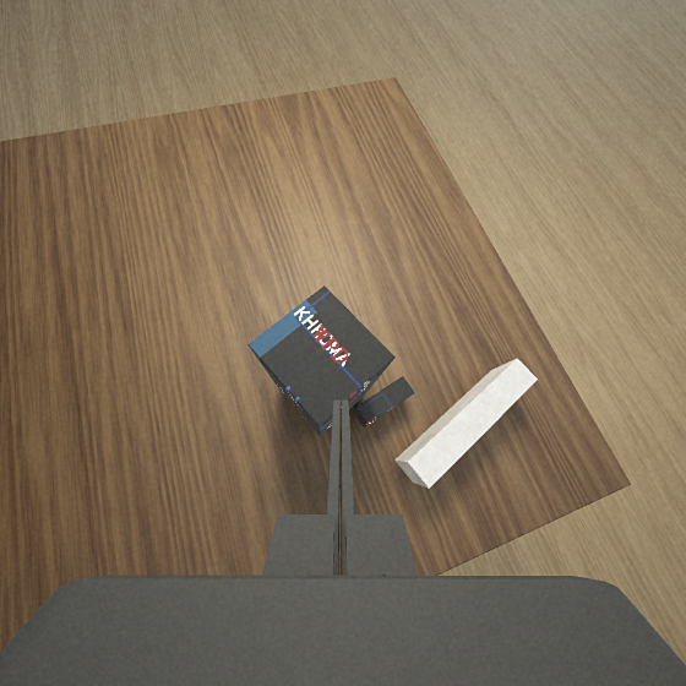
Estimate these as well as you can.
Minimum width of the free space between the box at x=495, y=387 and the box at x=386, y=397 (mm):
51 mm
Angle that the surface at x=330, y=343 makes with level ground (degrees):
0°
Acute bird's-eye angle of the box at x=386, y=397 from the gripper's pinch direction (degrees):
33°
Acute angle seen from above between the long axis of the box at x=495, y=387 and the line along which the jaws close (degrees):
40°
